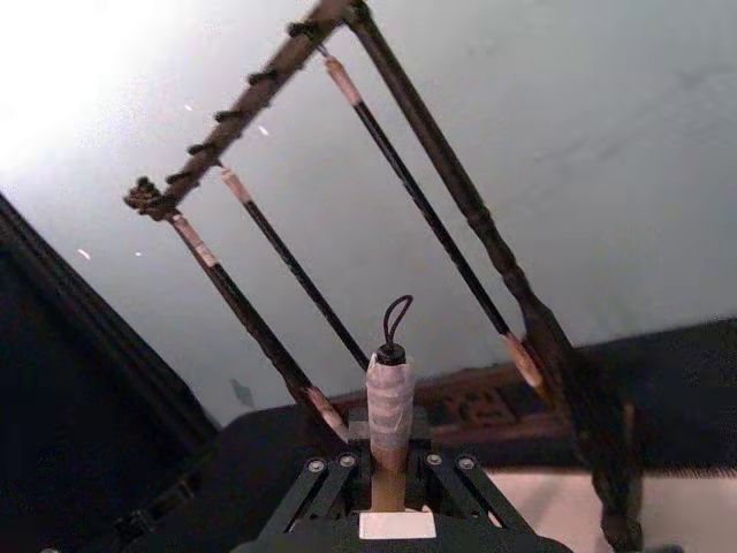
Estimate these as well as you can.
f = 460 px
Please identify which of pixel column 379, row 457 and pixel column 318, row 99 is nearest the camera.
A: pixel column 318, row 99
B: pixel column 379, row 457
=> B
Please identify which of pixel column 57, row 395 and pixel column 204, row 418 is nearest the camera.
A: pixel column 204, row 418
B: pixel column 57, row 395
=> B
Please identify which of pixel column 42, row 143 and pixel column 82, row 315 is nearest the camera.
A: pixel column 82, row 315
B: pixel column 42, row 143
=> B
